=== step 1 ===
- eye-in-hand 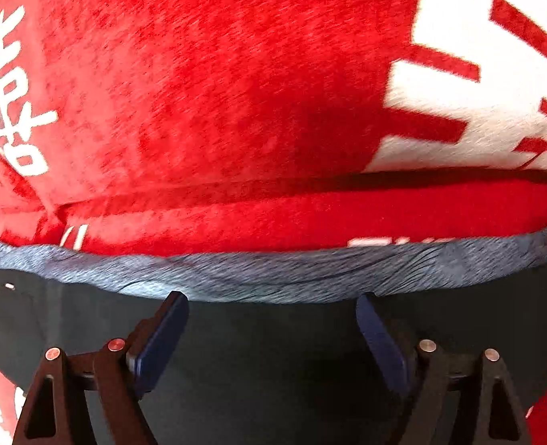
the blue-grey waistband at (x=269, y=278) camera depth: 18.7 cm
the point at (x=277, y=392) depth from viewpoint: 15.3 cm
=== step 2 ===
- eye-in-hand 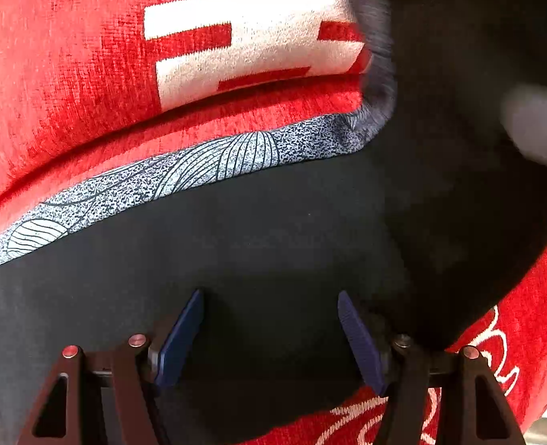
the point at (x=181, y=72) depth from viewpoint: 14.0 cm
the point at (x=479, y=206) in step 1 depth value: 18.1 cm
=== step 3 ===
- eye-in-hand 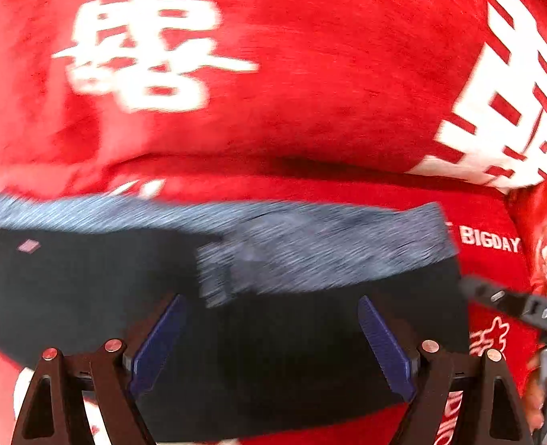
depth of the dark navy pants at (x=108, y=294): 16.7 cm
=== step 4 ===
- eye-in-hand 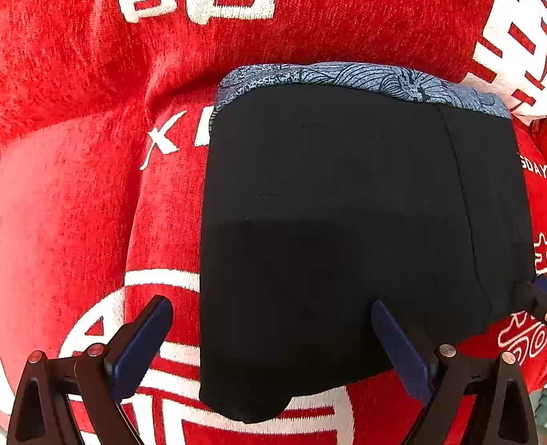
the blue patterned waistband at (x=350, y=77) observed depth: 13.2 cm
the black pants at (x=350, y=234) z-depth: 11.5 cm
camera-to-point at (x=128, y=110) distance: 22.9 cm
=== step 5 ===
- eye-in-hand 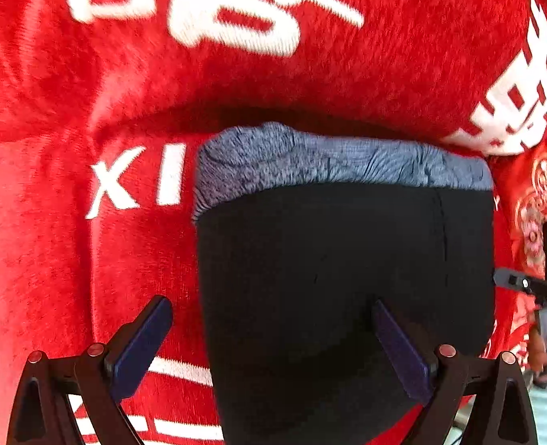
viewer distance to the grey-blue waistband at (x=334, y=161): 13.1 cm
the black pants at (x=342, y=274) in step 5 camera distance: 11.8 cm
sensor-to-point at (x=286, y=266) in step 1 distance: 18.7 cm
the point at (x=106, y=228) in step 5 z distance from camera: 16.2 cm
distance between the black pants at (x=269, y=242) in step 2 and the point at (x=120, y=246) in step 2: 10.2 cm
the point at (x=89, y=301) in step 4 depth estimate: 17.1 cm
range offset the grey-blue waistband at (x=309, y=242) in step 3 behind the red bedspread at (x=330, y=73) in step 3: 6.4 cm
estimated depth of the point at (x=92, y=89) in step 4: 18.5 cm
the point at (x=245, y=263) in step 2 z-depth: 14.2 cm
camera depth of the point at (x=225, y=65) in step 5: 11.6 cm
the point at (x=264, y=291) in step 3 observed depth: 18.0 cm
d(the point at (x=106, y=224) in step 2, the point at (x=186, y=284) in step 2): 7.7 cm
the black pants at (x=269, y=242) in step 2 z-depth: 14.8 cm
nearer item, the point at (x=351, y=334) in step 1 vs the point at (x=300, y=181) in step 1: the point at (x=351, y=334) in step 1
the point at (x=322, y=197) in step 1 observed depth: 19.7 cm
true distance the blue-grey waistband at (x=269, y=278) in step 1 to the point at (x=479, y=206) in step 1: 21.5 cm
